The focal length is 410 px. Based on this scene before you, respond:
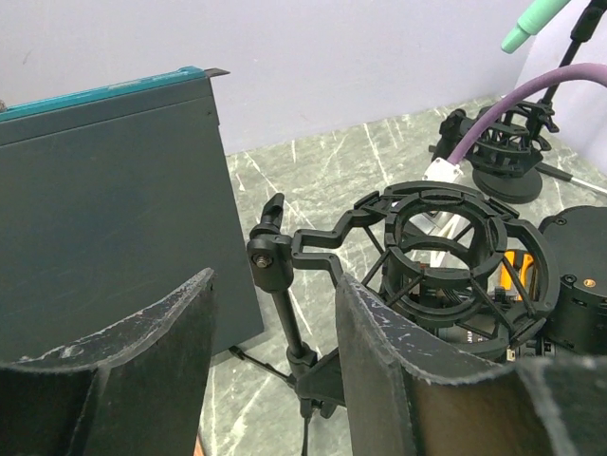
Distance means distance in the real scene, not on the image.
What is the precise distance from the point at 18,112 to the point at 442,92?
0.749 m

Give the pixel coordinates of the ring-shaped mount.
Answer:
(443,252)

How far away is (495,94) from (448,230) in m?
0.749

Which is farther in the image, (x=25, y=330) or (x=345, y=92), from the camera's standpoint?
(x=345, y=92)

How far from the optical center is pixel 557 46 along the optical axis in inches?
30.71

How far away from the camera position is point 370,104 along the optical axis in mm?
774

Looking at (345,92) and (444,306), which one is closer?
(444,306)

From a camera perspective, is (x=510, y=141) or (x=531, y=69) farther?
(x=531, y=69)

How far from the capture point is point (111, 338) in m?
0.084

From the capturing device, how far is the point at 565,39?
76.2 centimetres

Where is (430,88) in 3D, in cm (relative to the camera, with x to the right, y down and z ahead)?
(24.9, -27.3, 80.9)

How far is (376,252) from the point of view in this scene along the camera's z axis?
1.931 feet

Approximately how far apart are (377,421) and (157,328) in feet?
0.163

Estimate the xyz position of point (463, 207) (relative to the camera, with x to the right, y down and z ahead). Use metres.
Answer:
(0.101, -0.013, 0.260)

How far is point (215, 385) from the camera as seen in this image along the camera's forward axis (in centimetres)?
45.5

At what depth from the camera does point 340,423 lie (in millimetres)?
434

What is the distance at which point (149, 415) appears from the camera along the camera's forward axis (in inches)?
3.01

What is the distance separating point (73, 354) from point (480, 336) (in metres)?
0.236
